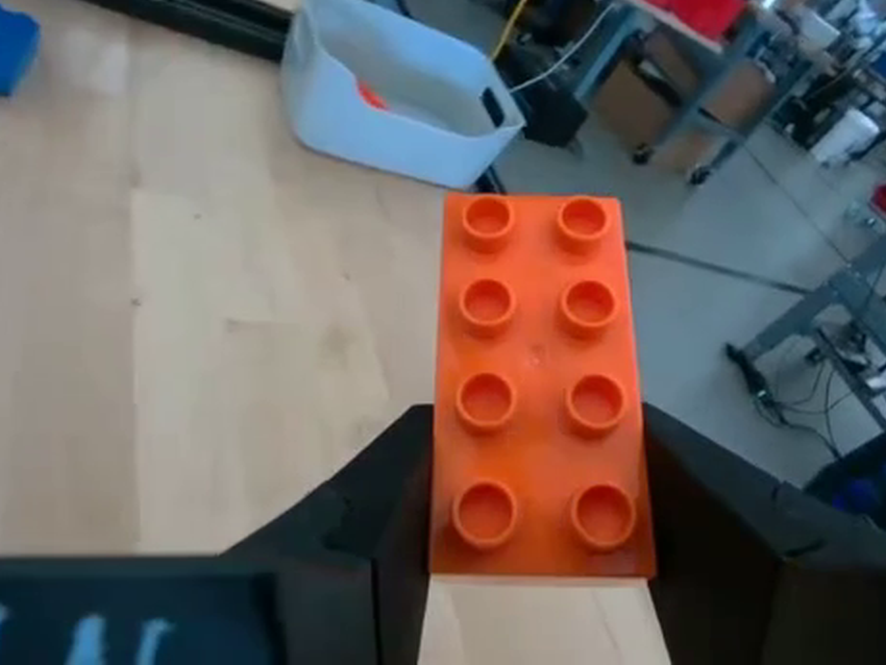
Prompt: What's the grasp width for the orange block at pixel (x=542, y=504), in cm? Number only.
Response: 3.0

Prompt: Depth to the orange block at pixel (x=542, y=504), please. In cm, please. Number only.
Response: 8.7

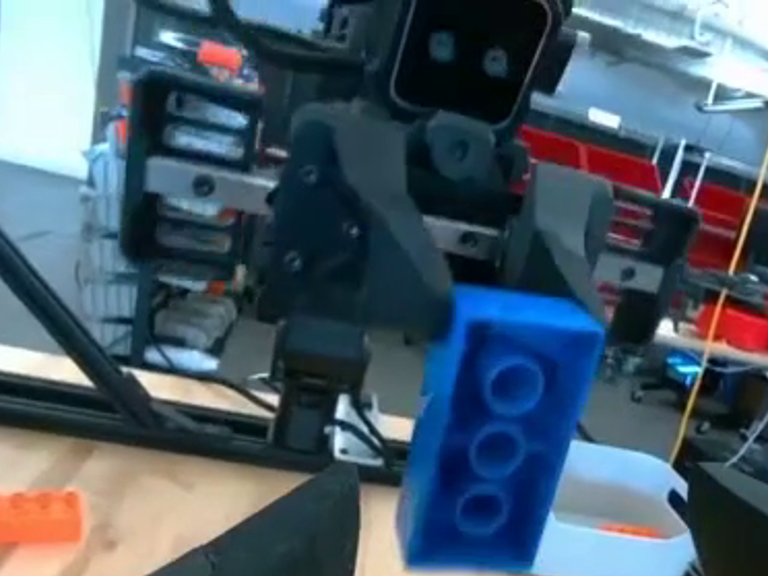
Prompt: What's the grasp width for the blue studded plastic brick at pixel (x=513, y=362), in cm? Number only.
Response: 3.5

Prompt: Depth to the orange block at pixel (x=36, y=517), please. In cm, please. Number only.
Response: 44.9

